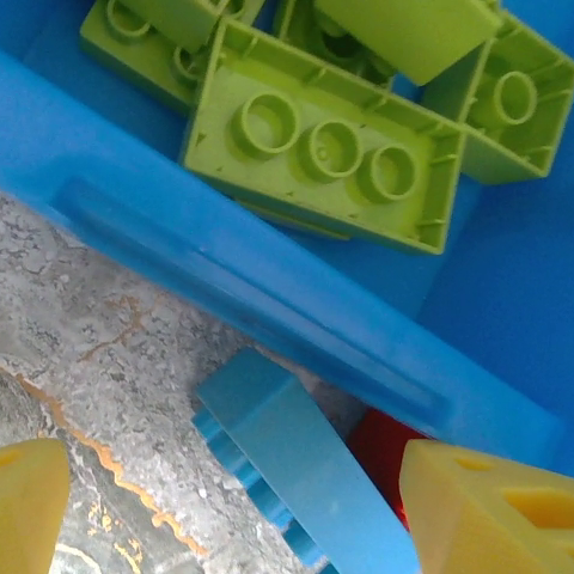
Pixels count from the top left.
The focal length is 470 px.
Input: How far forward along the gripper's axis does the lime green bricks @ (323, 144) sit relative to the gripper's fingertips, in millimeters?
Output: approximately 41 millimeters
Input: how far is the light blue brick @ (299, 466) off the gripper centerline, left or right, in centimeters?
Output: right 1.5 centimeters
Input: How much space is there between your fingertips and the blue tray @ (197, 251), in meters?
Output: approximately 0.048 meters
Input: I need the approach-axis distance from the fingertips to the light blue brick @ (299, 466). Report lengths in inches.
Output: approximately 0.3 inches
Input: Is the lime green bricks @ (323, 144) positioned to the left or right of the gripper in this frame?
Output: right
